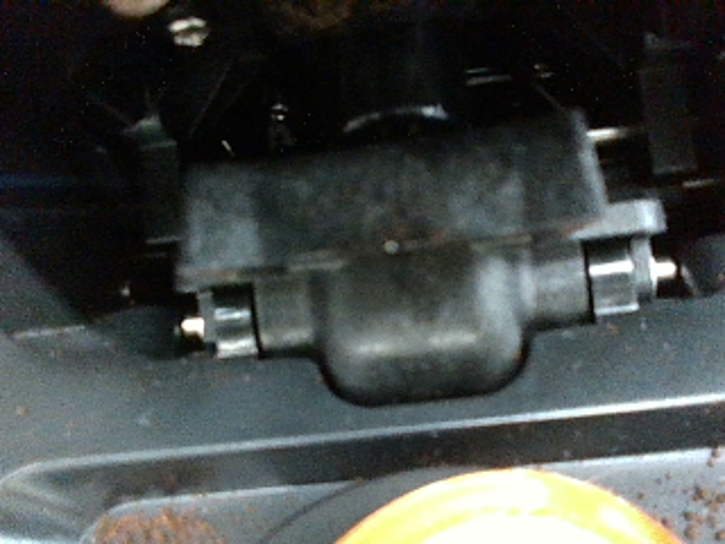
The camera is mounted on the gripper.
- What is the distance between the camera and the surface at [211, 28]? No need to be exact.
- The depth is 8 cm.
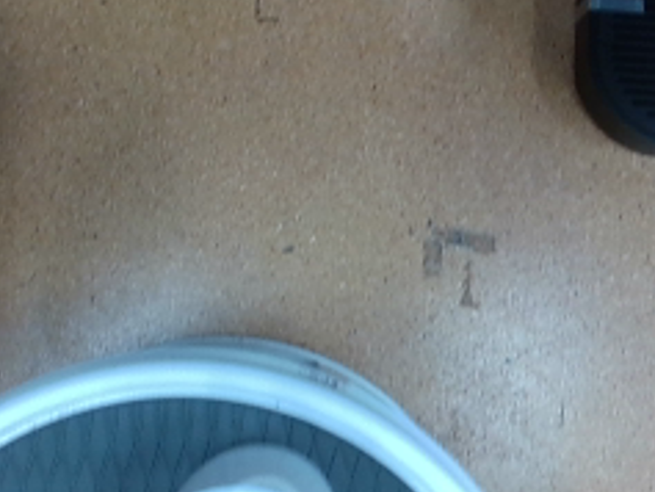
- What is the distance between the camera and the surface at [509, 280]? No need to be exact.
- The depth is 52 cm.
